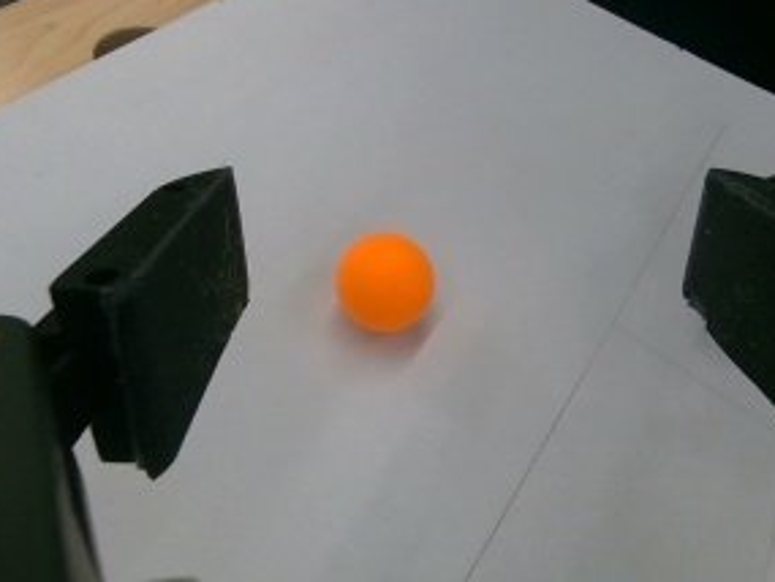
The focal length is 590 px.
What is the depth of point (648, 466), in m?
0.24
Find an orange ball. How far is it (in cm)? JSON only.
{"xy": [387, 267], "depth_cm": 22.7}
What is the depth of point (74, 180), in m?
0.27
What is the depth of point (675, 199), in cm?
33.3
